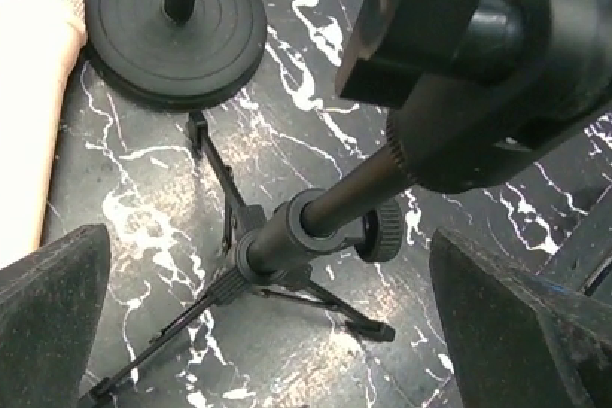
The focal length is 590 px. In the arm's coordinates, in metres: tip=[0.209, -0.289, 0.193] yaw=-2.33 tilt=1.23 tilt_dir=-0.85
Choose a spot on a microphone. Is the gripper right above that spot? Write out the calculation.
Microphone: pixel (37, 11)
Going straight down, the gripper lands at: (269, 242)
Error right in the image ≈ -0.091 m
Error up in the image ≈ 0.142 m
Image right, in the arm's axes = (cos(yaw), sin(yaw)) = (cos(-2.33), sin(-2.33)) = (-0.688, -0.725)
Image up, in the arm's axes = (-sin(yaw), cos(yaw)) = (0.725, -0.688)
Move = error right · image right + error up · image up = -0.091 · (-0.688, -0.725) + 0.142 · (0.725, -0.688) = (0.166, -0.032) m
Target = tip + move = (0.209, -0.289) + (0.166, -0.032) = (0.375, -0.321) m
Distance to move = √(0.166² + (-0.032)²) = 0.169 m
Lined up (within 0.02 m)? 0.169 ≥ 0.02, so no
